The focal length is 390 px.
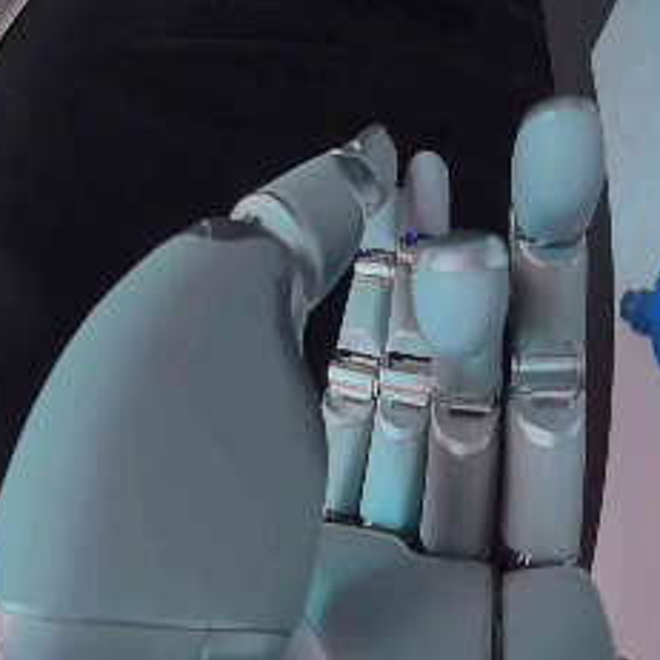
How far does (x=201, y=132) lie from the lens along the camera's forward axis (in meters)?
0.68

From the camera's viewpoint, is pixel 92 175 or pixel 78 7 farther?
pixel 78 7

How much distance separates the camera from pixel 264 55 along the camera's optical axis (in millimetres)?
695

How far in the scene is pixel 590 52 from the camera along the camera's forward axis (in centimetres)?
30.3

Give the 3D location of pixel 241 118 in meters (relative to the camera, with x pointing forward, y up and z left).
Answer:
(0.670, 0.320, 0.163)

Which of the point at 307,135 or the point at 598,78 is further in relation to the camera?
the point at 307,135

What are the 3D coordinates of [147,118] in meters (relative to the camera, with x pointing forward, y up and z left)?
(0.702, 0.356, 0.381)

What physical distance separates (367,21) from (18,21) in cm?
138.2

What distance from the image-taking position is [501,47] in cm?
62.6

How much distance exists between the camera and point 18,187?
71.8 centimetres

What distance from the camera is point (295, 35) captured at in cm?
69.5

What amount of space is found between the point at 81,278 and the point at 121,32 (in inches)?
23.08

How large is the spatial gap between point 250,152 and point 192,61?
0.892 feet

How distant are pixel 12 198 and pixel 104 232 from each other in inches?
14.28

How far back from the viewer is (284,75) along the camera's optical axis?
677mm

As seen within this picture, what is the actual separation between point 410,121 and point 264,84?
28.8 cm

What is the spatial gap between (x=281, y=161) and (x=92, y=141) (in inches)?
17.78

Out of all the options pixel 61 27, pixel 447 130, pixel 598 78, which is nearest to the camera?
pixel 598 78

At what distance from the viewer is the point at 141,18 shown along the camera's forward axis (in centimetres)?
79.4

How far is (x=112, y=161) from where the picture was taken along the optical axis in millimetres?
685

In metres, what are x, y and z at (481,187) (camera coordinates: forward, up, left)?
(0.602, 0.185, -0.255)

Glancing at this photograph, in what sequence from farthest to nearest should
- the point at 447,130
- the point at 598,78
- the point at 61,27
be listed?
the point at 61,27
the point at 447,130
the point at 598,78

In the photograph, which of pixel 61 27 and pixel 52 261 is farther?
pixel 61 27
